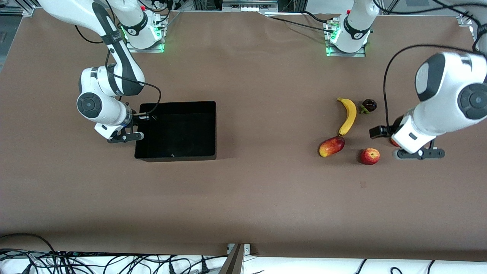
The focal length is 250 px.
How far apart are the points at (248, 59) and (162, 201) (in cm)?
76.7
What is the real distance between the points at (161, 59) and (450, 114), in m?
1.164
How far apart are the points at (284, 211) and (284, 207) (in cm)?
1.5
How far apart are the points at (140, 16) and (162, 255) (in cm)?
103.4
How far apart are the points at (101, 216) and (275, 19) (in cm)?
122.8
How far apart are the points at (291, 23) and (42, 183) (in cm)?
138.4
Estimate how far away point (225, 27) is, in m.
1.290
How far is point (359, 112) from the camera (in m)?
1.136
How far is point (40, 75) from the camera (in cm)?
121.1
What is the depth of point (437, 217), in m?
1.004
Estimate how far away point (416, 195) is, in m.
1.033
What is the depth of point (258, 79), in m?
1.210
